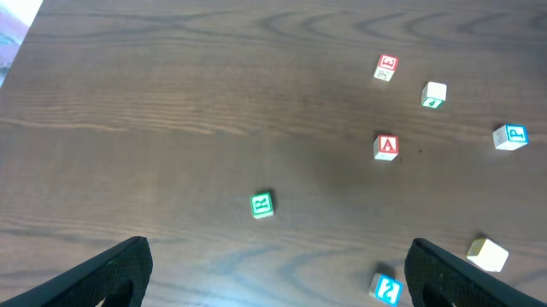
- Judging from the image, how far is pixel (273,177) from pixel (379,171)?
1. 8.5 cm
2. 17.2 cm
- 2
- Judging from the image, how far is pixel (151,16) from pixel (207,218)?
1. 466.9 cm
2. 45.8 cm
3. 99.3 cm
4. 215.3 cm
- 2
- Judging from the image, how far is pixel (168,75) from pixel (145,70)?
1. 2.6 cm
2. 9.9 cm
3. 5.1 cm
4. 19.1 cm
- 3
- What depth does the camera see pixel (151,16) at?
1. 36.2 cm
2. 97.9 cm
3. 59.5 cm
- 3
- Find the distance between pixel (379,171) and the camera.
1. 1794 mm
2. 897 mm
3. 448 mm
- 3
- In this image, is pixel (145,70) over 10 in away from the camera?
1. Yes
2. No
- 1
